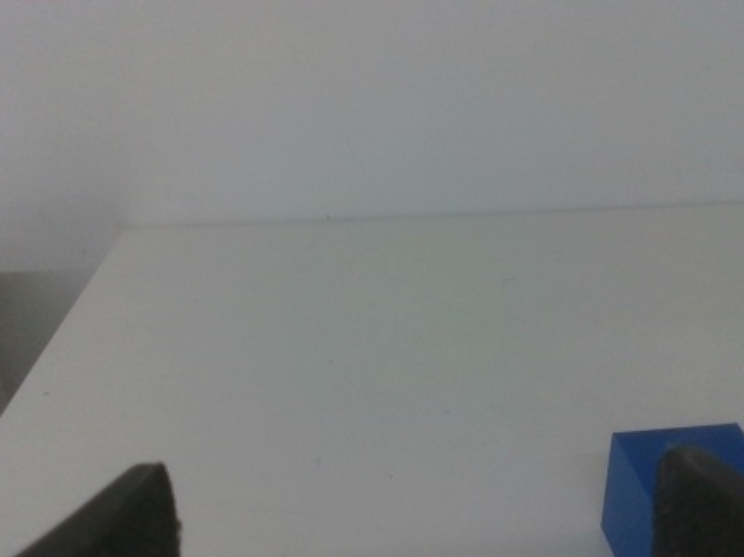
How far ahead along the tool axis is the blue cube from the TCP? 16.2 centimetres.
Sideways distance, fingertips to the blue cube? Right by 9.0 centimetres.
